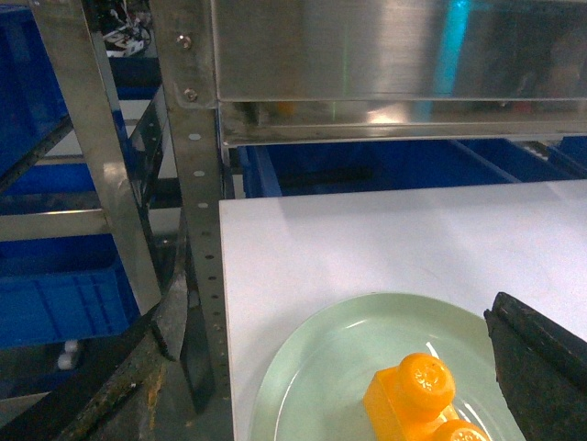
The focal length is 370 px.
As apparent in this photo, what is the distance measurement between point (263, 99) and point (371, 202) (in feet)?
0.520

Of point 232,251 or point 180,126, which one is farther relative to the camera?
point 180,126

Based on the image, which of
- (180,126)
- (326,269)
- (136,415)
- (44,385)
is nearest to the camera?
(136,415)

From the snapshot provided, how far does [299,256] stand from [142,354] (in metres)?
0.220

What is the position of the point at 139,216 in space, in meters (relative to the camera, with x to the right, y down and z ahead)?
(-0.187, -0.017, 0.427)

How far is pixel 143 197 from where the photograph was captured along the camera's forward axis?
0.449m

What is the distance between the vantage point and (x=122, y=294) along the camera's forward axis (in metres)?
0.702

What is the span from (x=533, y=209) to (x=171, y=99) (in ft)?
1.245

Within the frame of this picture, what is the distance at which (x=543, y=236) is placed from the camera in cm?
34.6

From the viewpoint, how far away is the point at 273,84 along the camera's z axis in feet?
0.774

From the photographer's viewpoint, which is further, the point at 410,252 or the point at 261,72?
the point at 410,252

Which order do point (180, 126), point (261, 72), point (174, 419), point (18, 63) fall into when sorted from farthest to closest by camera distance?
point (174, 419), point (18, 63), point (180, 126), point (261, 72)

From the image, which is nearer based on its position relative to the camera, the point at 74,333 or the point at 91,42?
the point at 91,42

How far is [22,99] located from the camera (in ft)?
1.660

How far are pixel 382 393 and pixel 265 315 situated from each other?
0.098 meters

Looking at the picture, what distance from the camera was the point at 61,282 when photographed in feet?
2.133

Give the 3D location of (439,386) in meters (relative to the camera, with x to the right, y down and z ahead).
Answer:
(0.062, 0.070, 0.165)

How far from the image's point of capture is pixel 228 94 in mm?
234

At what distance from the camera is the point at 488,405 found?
0.705ft

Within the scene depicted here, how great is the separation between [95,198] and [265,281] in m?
0.265

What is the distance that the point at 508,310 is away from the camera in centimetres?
9.3

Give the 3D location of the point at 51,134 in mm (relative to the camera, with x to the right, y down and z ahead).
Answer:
(-415, -160, 612)

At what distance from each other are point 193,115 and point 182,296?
1.055ft
